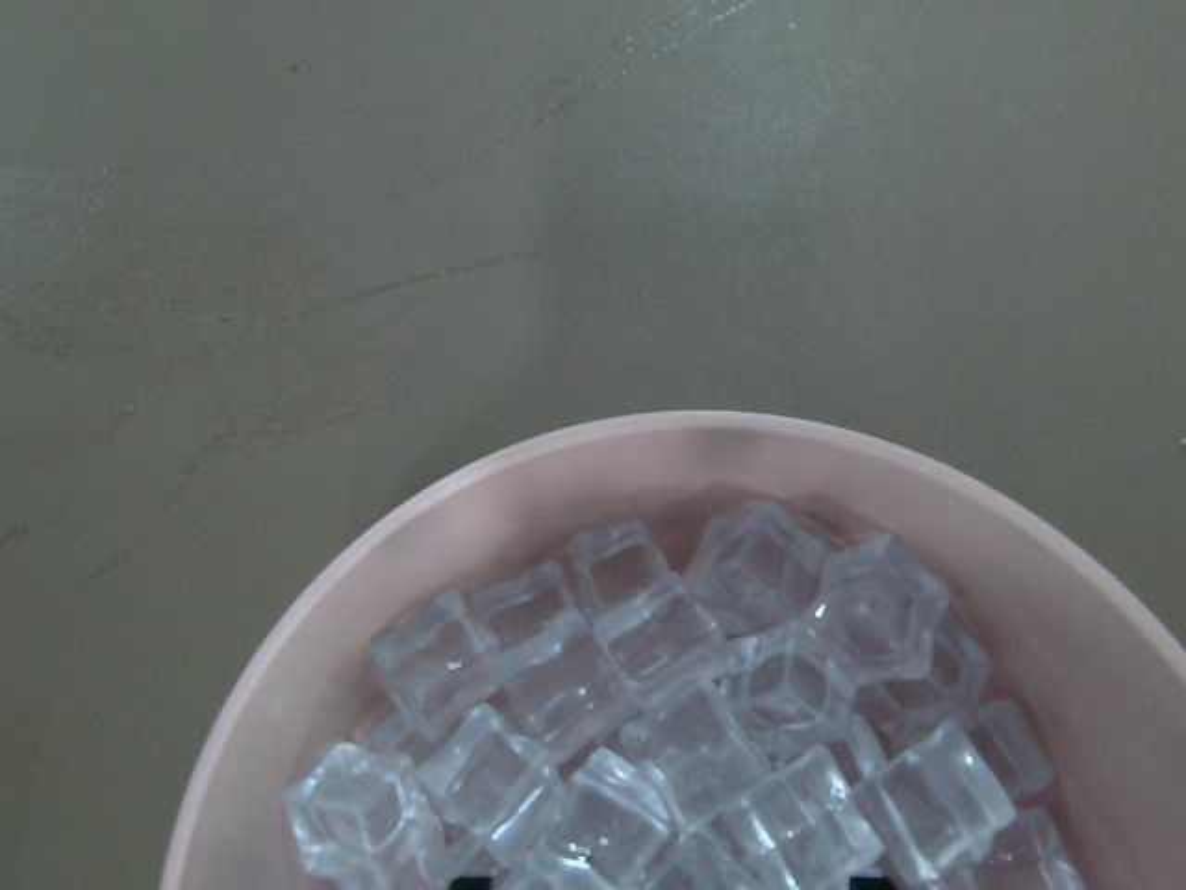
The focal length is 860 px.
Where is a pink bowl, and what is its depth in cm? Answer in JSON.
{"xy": [1094, 666], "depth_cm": 16.4}
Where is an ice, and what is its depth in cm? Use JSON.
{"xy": [755, 564], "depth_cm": 19.6}
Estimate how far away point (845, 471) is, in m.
0.17
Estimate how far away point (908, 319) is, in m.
0.26
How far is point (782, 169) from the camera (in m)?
0.28
